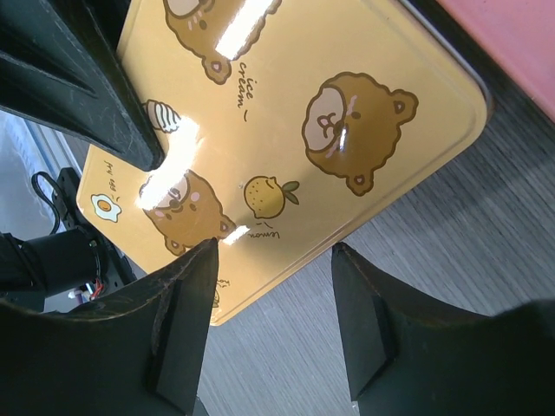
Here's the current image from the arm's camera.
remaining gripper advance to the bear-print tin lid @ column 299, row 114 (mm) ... 16
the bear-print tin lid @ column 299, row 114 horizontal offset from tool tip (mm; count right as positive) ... 10
